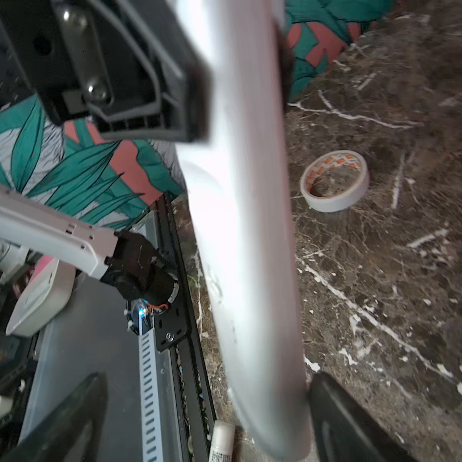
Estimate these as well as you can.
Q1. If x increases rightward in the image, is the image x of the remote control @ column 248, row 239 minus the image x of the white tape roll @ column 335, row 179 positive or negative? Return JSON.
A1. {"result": "negative"}

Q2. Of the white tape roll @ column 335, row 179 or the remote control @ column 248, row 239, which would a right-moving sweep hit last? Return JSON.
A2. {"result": "the white tape roll"}

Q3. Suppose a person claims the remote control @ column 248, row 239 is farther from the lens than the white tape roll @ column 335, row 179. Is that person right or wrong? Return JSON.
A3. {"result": "wrong"}

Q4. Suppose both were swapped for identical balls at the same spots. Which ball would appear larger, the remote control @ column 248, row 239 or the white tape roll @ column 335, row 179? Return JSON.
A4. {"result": "the remote control"}

